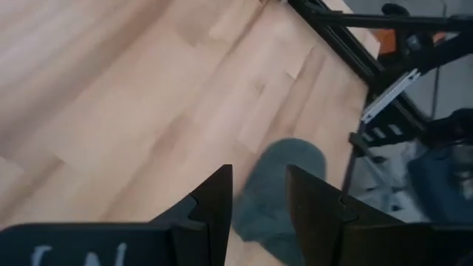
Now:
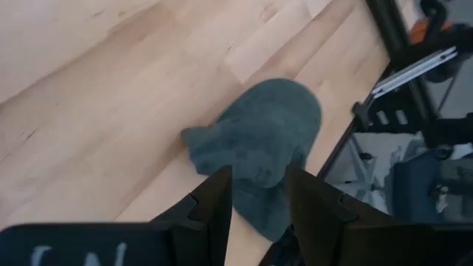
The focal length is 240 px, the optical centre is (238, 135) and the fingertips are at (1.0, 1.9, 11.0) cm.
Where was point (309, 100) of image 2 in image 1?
[311, 150]
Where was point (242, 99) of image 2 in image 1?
[259, 166]
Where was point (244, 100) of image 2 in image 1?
[261, 167]
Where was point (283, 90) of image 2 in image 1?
[288, 149]
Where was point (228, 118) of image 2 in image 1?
[252, 186]
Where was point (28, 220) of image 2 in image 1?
out of view
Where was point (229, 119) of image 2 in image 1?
[252, 186]
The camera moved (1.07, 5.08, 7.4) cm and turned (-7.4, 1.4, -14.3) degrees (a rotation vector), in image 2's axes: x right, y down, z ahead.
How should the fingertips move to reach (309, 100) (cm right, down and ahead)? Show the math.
In image 1: (311, 150)
Lens distortion: small
Without the rotation = (311, 150) rotated by (7.4, -1.4, 14.3) degrees = (302, 136)
Shift in y = 136 − 100 = 36 px
Pixels from centre = 136 − 135 = 1 px
Depth = (focal length × move down − pixels from centre × move ahead) / shift = (240 × 5.08 − 1 × 7.4) / 36 = (1219.2 − 7.4) / 36 = 1211.8 / 36 = 33.7 cm
Right of the camera = (x − centre x) × depth / focal length = (309 − 238) × 33.7 / 240 = 10.0 cm
Down from the camera = (y − centre y) × depth / focal length = (100 − 135) × 33.7 / 240 = -4.9 cm
Offset = (right, down, depth) − fingertips = (10.0, -4.9, 33.7) − (1.0, 1.9, 11.0) = (9.0, -6.8, 22.7) cm
Between the fingers? no
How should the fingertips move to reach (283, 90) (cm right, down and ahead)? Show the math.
In image 1: (288, 149)
Lens distortion: small
Without the rotation = (288, 149) rotated by (7.4, -1.4, 14.3) degrees = (281, 129)
Shift in y = 129 − 90 = 39 px
Pixels from centre = 129 − 135 = -6 px
Depth = (focal length × move down − pixels from centre × move ahead) / shift = (240 × 5.08 − (-6) × 7.4) / 39 = (1219.2 − (-44.4)) / 39 = 1263.6 / 39 = 32.4 cm
Right of the camera = (x − centre x) × depth / focal length = (283 − 238) × 32.4 / 240 = 6.1 cm
Down from the camera = (y − centre y) × depth / focal length = (90 − 135) × 32.4 / 240 = -6.1 cm
Offset = (right, down, depth) − fingertips = (6.1, -6.1, 32.4) − (1.0, 1.9, 11.0) = (5.1, -8.0, 21.4) cm
Between the fingers? no
